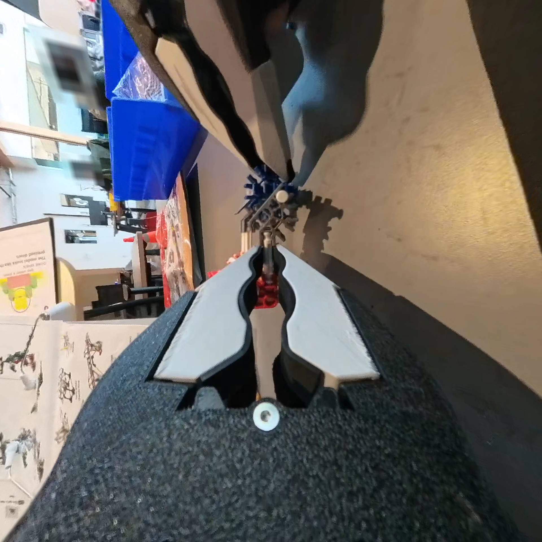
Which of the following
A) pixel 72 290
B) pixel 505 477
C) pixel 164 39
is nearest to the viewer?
pixel 505 477

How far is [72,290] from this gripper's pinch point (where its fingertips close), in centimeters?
26.4

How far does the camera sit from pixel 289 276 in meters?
0.104

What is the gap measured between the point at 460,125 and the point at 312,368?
10.8cm

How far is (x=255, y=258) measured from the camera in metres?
0.118

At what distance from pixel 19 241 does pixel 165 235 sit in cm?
27.6

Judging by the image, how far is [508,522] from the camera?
82 millimetres

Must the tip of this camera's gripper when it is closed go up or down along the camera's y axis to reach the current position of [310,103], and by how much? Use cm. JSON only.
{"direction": "up", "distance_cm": 9.6}

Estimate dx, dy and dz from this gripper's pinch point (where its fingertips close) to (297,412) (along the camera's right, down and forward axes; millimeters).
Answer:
(6, 48, -100)

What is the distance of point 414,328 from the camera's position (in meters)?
0.107

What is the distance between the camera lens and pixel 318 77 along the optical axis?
0.144m

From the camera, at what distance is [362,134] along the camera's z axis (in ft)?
0.401

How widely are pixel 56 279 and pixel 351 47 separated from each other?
358 mm

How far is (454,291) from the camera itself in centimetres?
9.3

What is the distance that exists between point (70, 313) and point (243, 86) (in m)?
0.298

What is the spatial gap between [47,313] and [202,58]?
0.287m

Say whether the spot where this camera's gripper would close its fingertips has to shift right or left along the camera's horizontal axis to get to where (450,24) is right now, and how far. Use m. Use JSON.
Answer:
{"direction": "right", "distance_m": 0.070}

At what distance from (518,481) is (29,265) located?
43.6 cm

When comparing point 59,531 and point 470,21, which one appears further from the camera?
point 470,21

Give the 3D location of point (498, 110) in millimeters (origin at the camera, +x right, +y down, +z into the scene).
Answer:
(80, -57, 80)

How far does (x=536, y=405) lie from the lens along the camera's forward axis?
0.251 feet

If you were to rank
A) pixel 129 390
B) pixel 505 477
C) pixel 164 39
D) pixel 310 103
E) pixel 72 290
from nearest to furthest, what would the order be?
pixel 129 390 → pixel 505 477 → pixel 164 39 → pixel 310 103 → pixel 72 290

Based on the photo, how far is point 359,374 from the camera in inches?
2.52

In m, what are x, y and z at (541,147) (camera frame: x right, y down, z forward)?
(0.086, -0.039, 0.072)

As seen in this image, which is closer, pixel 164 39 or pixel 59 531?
pixel 59 531

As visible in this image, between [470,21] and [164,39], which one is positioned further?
[164,39]

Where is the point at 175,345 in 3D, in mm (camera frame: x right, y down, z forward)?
(-30, 24, 72)
